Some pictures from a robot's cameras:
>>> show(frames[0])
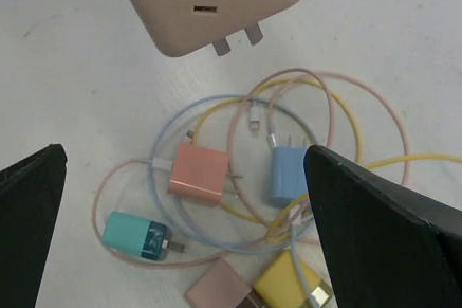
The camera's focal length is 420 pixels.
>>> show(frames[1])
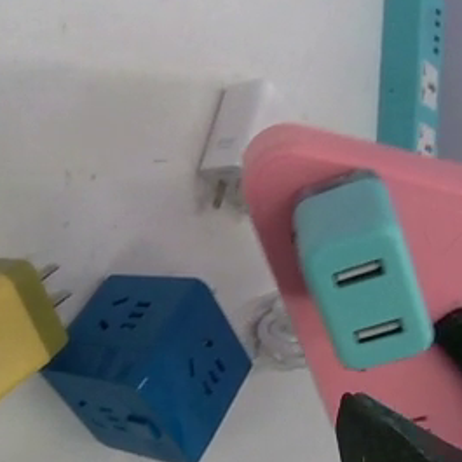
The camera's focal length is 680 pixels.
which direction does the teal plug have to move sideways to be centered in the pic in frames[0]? Right
